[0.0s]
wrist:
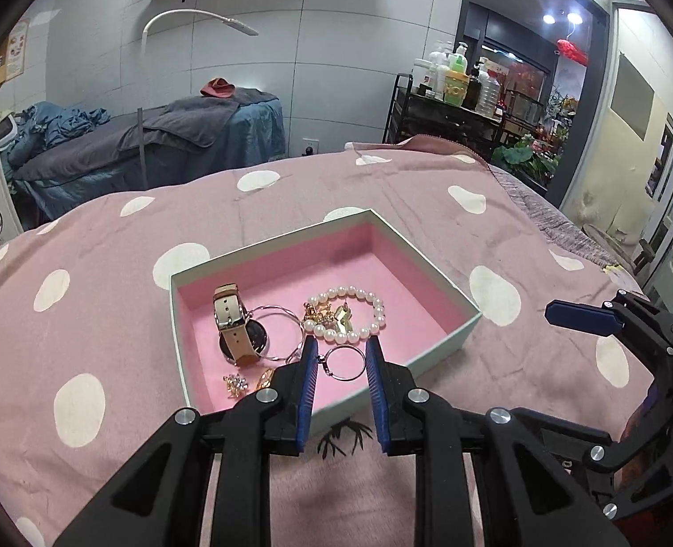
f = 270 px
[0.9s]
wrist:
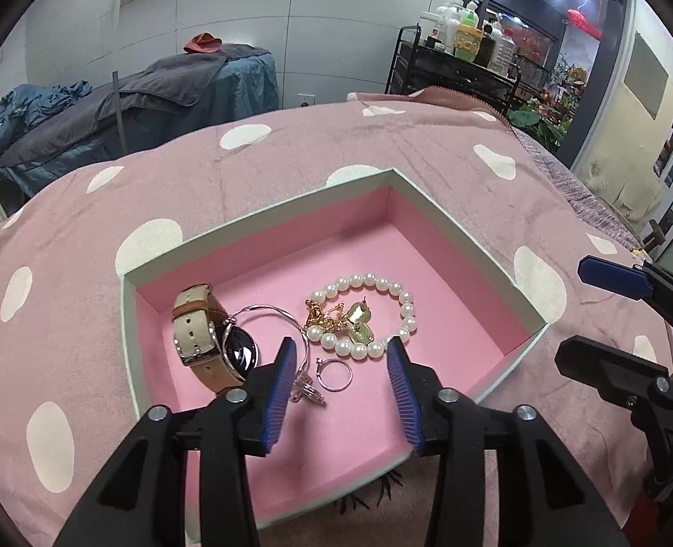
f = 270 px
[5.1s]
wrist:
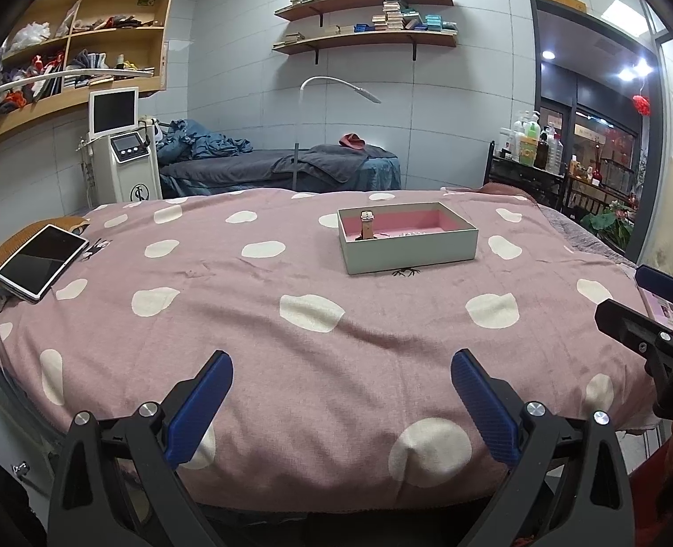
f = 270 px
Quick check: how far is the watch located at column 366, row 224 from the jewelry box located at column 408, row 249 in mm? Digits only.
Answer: 85
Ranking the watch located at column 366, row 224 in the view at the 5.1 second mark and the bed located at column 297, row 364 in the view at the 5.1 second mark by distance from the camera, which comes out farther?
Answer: watch
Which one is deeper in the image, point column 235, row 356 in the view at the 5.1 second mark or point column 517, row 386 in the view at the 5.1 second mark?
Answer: point column 235, row 356 in the view at the 5.1 second mark
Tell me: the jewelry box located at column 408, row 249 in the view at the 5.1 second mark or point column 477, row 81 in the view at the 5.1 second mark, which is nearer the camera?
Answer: jewelry box located at column 408, row 249 in the view at the 5.1 second mark
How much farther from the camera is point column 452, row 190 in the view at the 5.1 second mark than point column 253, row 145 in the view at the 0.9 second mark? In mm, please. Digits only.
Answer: 461
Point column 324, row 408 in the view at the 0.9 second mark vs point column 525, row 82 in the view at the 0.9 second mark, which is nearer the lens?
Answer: point column 324, row 408 in the view at the 0.9 second mark
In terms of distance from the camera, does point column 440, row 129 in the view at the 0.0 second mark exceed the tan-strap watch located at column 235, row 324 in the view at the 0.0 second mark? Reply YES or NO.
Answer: YES.
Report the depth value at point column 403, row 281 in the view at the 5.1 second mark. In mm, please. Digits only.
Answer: 343
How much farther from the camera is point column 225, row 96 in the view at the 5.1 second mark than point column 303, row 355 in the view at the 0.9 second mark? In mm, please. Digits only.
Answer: 1786
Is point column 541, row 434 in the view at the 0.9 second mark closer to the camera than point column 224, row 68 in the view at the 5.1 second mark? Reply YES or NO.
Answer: YES.
